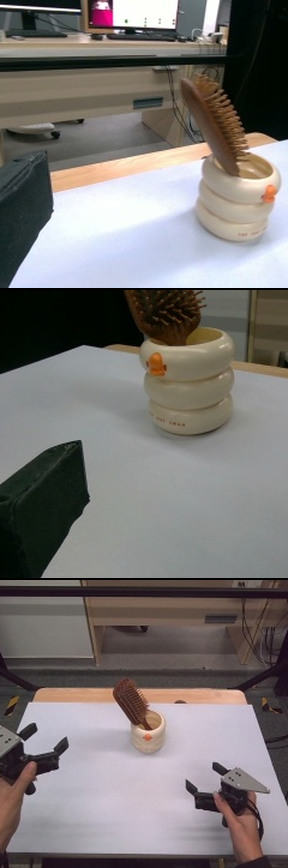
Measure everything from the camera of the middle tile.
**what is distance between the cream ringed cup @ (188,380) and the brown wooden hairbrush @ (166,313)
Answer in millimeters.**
76mm

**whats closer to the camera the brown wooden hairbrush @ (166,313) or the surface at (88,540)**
The surface at (88,540)

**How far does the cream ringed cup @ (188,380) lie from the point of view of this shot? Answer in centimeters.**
25.4cm

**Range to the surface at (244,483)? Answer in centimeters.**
22.0cm

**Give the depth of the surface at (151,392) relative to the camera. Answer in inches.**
11.2in

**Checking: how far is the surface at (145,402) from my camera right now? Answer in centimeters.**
38.0cm

